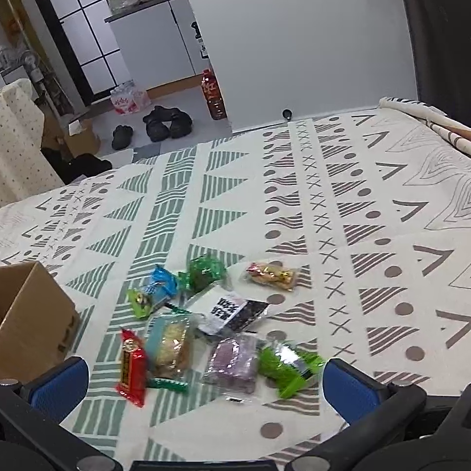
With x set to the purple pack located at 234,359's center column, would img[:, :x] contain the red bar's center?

Yes

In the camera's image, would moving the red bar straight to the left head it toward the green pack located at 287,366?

No

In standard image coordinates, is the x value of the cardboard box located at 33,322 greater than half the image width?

No

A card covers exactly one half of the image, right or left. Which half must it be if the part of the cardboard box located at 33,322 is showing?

Right

